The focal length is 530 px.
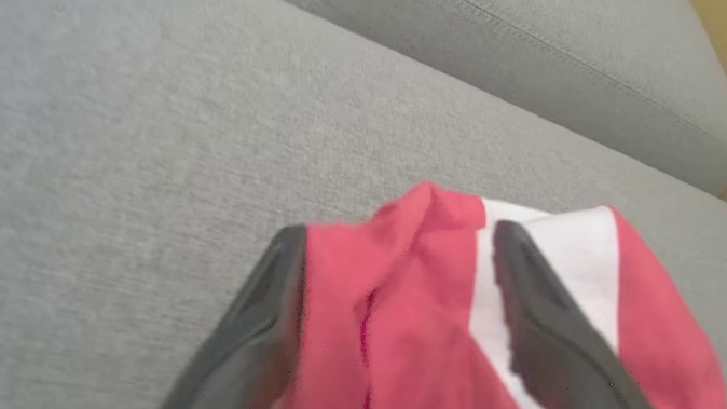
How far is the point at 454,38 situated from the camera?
0.450 m

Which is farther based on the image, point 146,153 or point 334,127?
point 334,127

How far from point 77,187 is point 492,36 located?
387 millimetres

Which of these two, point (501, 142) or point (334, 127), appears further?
point (501, 142)

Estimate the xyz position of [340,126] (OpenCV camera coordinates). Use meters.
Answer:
(-0.009, -0.032, 0.216)

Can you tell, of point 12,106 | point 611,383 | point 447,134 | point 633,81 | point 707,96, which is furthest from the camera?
point 707,96

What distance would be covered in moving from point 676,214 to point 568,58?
199 mm

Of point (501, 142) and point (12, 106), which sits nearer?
point (12, 106)

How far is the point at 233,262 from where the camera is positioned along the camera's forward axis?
0.534ft

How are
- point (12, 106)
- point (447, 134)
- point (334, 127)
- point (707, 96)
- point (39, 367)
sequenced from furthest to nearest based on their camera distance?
point (707, 96)
point (447, 134)
point (334, 127)
point (12, 106)
point (39, 367)

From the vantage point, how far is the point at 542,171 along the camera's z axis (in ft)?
0.905

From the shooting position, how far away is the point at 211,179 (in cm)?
17.4

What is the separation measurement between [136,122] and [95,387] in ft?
0.270

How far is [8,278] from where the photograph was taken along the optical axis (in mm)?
134

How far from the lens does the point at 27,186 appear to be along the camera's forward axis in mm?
147

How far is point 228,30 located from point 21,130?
0.090 m

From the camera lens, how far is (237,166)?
18.2 cm

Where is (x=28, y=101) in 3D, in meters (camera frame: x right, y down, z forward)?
(-0.098, -0.030, 0.159)

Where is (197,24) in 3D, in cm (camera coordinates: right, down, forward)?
(-6.5, -7.1, 20.9)

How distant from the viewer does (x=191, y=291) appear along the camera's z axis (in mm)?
153

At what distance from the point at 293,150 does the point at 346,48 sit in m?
0.077

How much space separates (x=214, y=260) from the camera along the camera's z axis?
160 mm
